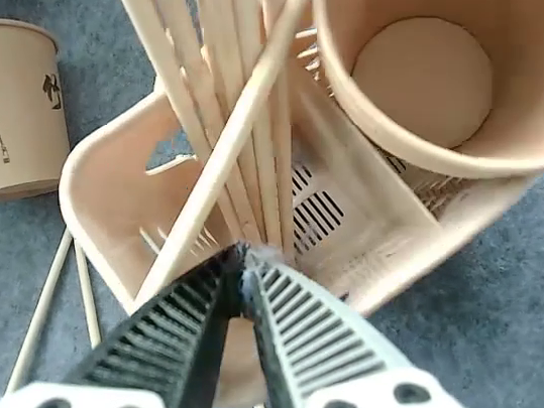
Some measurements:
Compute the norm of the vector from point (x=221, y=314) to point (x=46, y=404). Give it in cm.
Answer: about 4.6 cm
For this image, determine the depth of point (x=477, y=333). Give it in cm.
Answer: about 25.0 cm
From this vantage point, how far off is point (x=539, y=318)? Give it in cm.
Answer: about 24.6 cm
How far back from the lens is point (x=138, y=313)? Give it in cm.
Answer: about 10.2 cm
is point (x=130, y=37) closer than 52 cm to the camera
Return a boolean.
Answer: true
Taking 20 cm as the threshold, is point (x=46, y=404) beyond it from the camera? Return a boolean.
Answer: false
